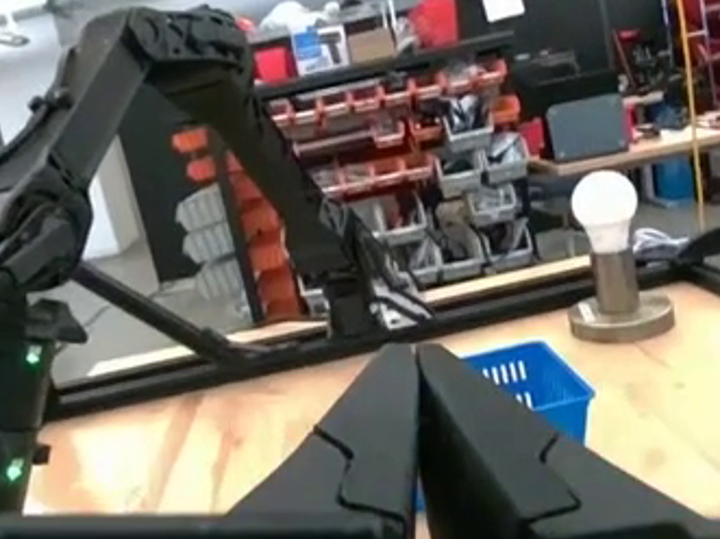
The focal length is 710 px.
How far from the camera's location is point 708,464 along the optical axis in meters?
0.443

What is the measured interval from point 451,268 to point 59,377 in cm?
165.7

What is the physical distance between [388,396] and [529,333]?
25.83 inches

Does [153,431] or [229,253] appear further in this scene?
[229,253]

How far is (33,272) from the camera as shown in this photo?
35.1 cm

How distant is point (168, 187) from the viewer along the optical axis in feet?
11.600

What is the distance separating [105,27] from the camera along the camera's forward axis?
0.472 m

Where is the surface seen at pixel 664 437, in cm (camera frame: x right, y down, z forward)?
(20.5, 11.4, 48.2)

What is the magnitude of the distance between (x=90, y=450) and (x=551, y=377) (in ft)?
1.398

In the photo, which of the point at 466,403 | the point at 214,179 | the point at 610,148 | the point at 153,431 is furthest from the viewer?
the point at 214,179

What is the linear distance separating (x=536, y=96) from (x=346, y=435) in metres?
2.321

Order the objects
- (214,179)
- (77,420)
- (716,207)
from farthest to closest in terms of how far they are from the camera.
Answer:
1. (716,207)
2. (214,179)
3. (77,420)

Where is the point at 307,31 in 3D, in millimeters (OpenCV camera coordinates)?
(-168, -759, 2219)

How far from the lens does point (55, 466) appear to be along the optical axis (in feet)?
2.106

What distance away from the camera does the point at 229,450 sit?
603mm

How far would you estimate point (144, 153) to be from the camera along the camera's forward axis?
3.495 m

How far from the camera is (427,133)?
7.514ft

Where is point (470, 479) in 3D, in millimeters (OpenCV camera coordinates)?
(11, 21, 73)

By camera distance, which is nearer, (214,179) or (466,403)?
(466,403)

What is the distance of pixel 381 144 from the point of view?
229.6 cm

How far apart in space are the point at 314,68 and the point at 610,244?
1.739 m

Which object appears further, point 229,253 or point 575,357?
point 229,253

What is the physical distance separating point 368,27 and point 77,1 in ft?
9.414
